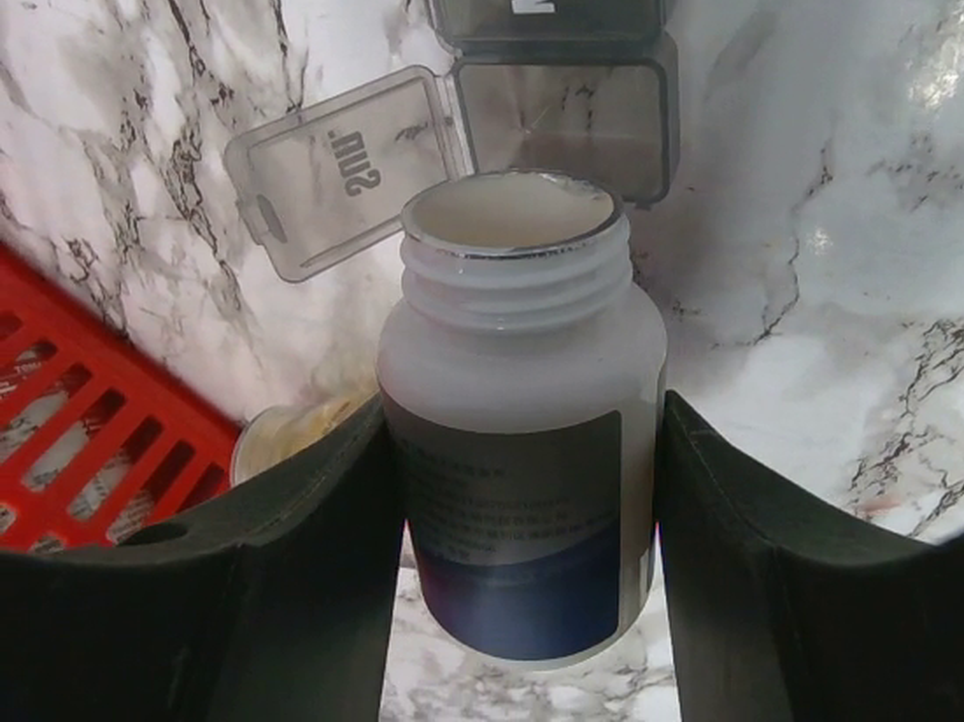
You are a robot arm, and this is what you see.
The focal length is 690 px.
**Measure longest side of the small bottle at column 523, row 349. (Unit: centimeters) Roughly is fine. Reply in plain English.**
Around 9 centimeters, longest side.

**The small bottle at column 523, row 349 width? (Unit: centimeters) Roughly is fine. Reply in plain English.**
Maybe 4 centimeters.

